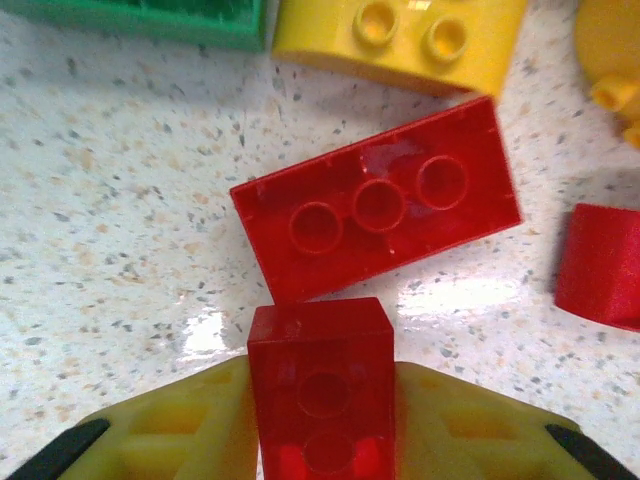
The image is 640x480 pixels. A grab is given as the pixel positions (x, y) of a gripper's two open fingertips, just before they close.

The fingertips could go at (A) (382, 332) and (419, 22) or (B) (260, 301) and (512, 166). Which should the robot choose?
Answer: B

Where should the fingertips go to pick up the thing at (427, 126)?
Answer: [[205, 179], [523, 204]]

